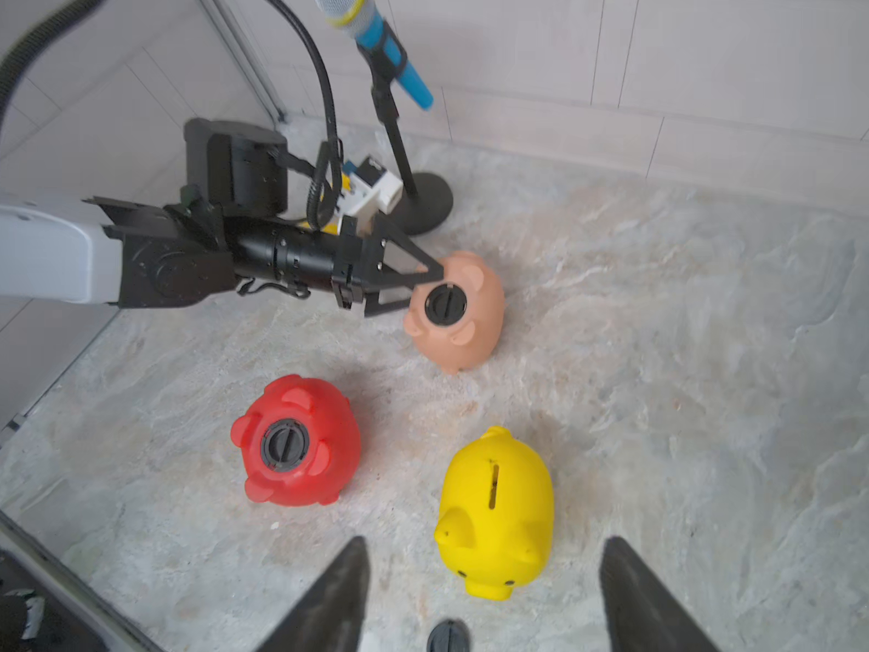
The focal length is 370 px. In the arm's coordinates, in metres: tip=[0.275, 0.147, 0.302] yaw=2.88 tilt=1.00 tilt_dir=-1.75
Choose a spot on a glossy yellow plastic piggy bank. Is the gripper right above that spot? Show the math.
Glossy yellow plastic piggy bank: at (498, 502)
Where the gripper would land: (519, 568)
Error right in the picture ≈ -0.014 m
Error up in the picture ≈ 0.041 m
Picture right, in the arm's axes = (cos(yaw), sin(yaw)) = (cos(2.88), sin(2.88)) = (-0.966, 0.259)
Picture up, in the arm's axes = (-sin(yaw), cos(yaw)) = (-0.259, -0.966)
Move = error right · picture right + error up · picture up = -0.014 · (-0.966, 0.259) + 0.041 · (-0.259, -0.966) = (0.003, -0.043) m
Goal = tip + move = (0.275, 0.147) + (0.003, -0.043) = (0.278, 0.104) m
Length of the move = √(0.003² + (-0.043)²) = 0.043 m
Lined up (within 0.02 m)? 0.043 ≥ 0.02, so no
